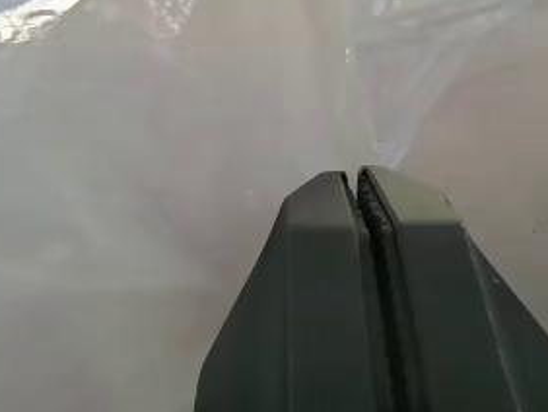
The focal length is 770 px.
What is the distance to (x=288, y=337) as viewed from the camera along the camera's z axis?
2.50 inches

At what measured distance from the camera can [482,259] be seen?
0.246 ft

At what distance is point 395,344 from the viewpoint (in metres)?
0.064

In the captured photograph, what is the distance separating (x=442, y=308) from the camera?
6.6 cm
